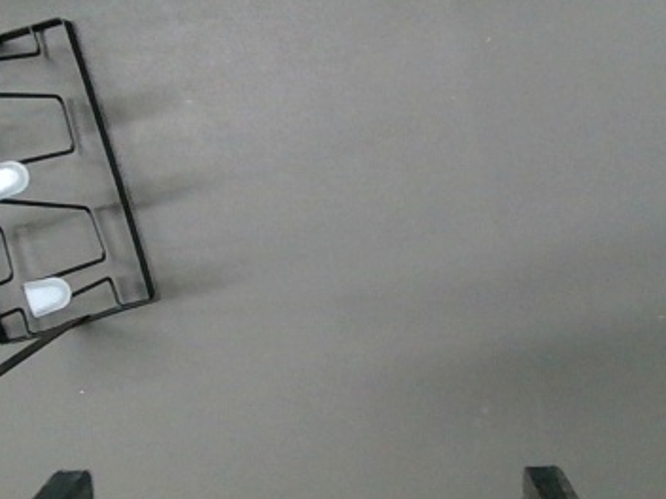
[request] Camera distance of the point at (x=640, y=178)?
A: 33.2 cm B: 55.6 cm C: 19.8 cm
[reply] B
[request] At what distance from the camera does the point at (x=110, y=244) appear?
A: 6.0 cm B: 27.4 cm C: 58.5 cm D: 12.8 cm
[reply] C
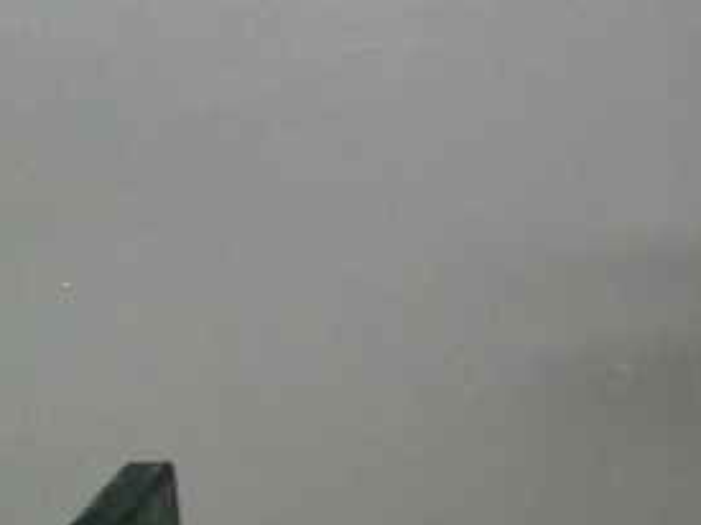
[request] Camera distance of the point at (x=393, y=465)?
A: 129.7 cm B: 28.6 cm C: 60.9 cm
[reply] C
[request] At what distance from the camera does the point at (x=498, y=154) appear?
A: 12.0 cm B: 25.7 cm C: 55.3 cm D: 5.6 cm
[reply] C
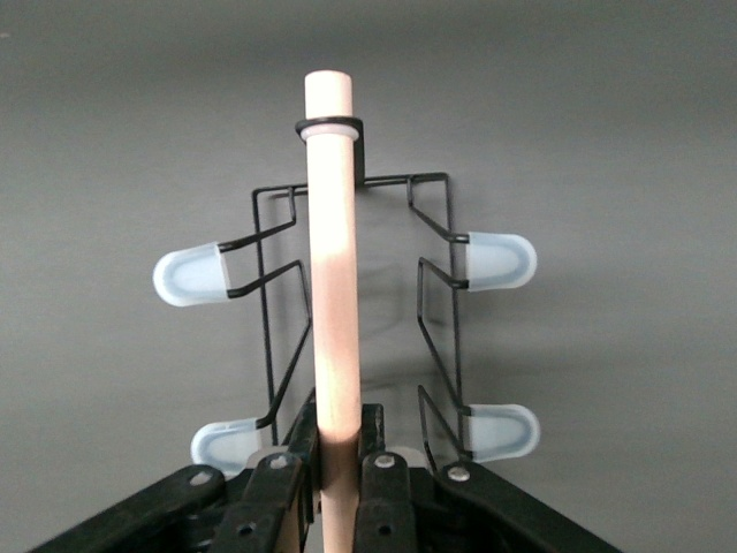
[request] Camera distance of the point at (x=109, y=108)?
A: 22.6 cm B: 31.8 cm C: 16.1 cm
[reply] B
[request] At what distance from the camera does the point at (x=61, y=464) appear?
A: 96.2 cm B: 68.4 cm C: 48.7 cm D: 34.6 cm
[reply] D
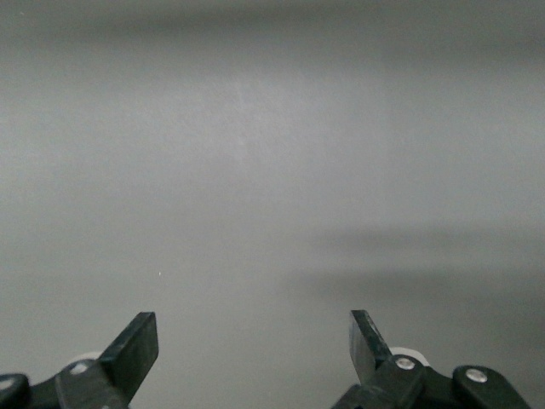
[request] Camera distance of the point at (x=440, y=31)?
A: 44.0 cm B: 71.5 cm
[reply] A
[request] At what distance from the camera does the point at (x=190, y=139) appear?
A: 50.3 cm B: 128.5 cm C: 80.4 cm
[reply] A
